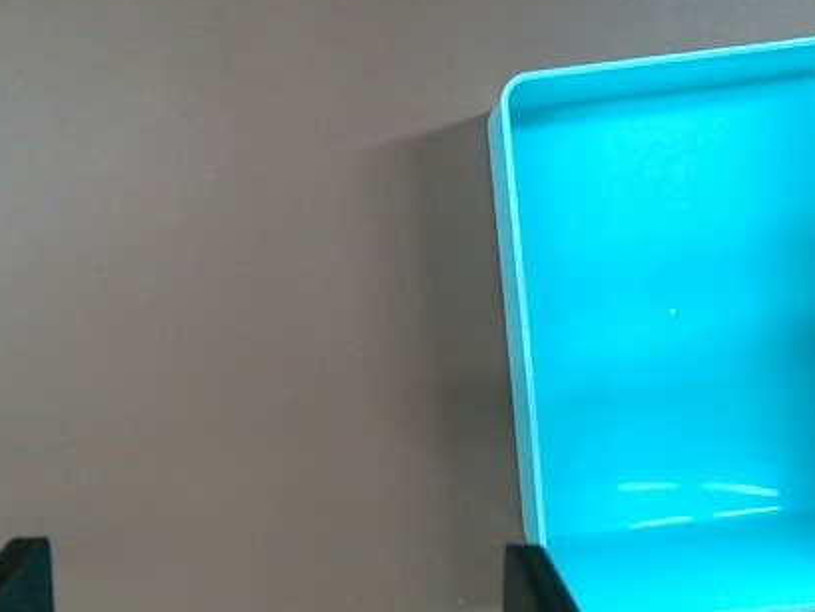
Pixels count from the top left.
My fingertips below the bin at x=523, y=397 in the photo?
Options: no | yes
yes

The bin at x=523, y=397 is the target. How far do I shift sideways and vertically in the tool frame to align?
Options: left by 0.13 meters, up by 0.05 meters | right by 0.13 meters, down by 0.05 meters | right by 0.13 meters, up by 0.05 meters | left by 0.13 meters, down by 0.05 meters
right by 0.13 meters, down by 0.05 meters

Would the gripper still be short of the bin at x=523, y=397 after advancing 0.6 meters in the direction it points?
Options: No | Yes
No

